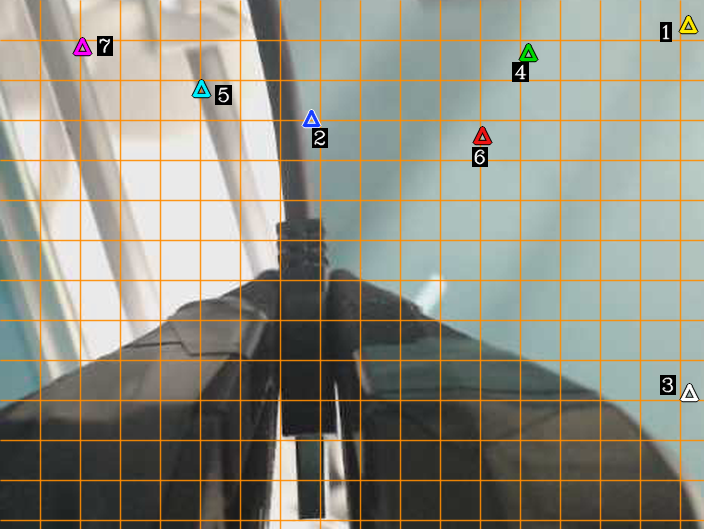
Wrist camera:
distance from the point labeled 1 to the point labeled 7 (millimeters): 243
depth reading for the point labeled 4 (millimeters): 297
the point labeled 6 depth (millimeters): 284
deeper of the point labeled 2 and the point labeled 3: point labeled 3
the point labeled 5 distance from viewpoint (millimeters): 197
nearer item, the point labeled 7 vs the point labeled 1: point labeled 7
